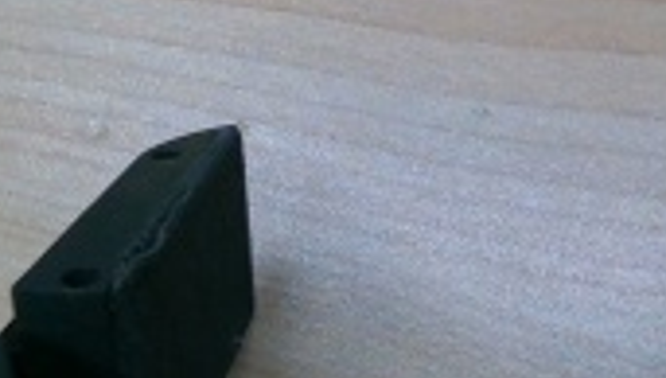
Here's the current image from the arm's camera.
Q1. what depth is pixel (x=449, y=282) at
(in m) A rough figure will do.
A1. around 0.11 metres

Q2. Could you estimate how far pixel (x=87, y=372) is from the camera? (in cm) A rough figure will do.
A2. around 7 centimetres

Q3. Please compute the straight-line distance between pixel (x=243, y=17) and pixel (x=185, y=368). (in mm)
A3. around 66 millimetres

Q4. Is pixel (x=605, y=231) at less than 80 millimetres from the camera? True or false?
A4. false

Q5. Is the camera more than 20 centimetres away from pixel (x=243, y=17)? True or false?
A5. false

